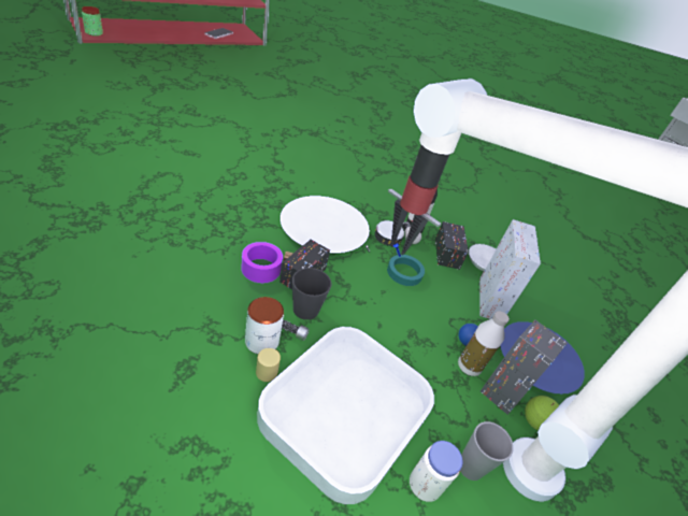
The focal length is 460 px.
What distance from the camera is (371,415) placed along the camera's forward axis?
92.6cm

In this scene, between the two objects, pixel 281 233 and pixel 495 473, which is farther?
pixel 281 233

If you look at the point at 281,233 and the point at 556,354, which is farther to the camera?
the point at 281,233

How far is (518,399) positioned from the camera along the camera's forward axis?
957 mm

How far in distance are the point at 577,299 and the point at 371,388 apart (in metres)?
0.74

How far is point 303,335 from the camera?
3.324ft

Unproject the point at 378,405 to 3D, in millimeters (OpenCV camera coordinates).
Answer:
(72, 306, 946)

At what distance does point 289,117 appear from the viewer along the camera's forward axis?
1.84 m

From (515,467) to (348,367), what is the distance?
0.38 metres

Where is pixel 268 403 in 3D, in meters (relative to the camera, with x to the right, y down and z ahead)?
(-0.150, 0.287, 0.900)

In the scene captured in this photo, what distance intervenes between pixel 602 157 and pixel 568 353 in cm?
71.2

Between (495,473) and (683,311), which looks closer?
(683,311)

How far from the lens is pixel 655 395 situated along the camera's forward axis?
1124 mm

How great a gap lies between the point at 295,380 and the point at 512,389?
45.6 centimetres

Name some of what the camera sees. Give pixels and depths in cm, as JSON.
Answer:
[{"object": "box", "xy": [509, 269], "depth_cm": 109.3}, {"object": "cup", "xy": [312, 286], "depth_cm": 109.8}]

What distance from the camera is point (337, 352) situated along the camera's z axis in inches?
40.37

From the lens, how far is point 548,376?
1.09 metres

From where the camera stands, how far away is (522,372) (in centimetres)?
92.3
